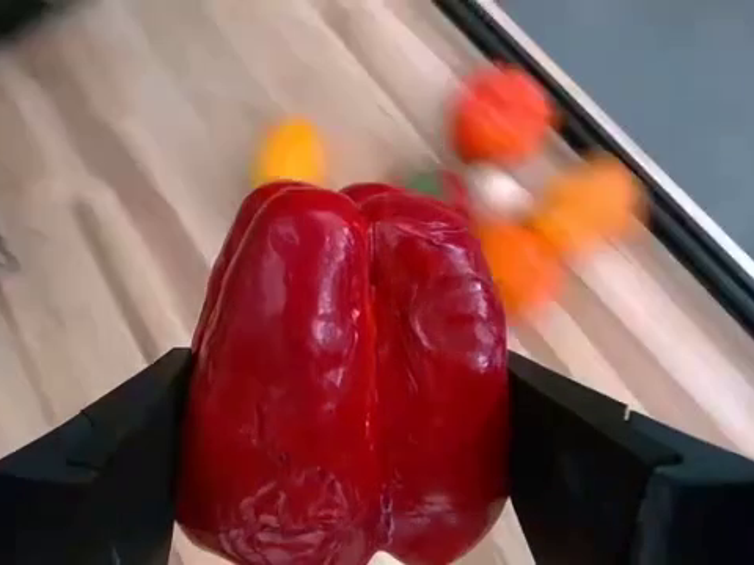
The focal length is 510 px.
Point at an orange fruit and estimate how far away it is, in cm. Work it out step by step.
Pixel: (523, 264)
Endpoints: (509, 223), (540, 306)
Apparent span = sqrt((540 - 509)**2 + (306 - 223)**2) = 89 px
True span ~ 6.3 cm
Distance from the camera = focal length * true span / apparent span = 510 * 6.3 / 89 = 36.1 cm
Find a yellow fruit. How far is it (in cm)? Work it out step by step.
Pixel: (289, 157)
Endpoints: (259, 152), (322, 151)
Apparent span = sqrt((322 - 259)**2 + (152 - 151)**2) = 63 px
True span ~ 5.3 cm
Distance from the camera = focal length * true span / apparent span = 510 * 5.3 / 63 = 42.9 cm
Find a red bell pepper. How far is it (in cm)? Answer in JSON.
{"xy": [346, 452], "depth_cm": 7.9}
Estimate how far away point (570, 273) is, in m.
0.41
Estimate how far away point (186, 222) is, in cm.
46.5
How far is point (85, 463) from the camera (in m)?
0.06
